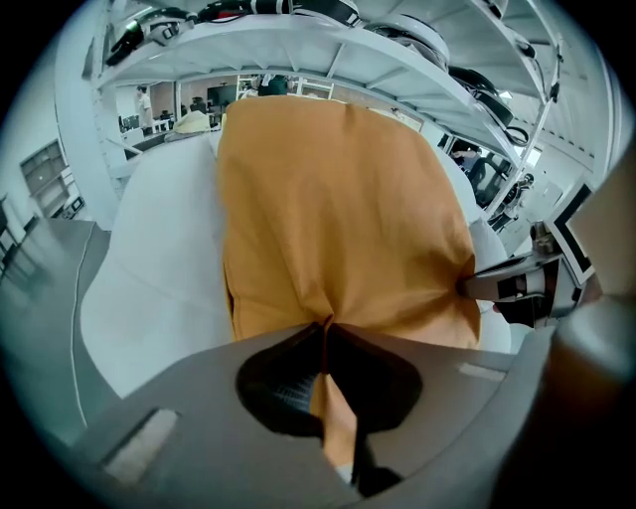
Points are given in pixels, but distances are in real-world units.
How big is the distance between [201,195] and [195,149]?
0.10m

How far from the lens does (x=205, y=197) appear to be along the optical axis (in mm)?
141

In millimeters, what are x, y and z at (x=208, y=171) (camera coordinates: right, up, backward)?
(-140, 101, -150)

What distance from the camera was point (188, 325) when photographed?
0.339ft

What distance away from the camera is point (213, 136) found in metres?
0.17

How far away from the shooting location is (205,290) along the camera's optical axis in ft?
0.39

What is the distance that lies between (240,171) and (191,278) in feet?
0.38

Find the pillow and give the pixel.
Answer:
(338, 219)

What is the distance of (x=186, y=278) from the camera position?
11.5 centimetres

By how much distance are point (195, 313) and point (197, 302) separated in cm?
1.0

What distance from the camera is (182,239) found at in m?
0.12

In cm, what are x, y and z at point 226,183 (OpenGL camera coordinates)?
(-9.6, 7.0, -13.2)

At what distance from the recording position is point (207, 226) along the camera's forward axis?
0.14 m

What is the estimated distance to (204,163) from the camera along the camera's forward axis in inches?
5.98
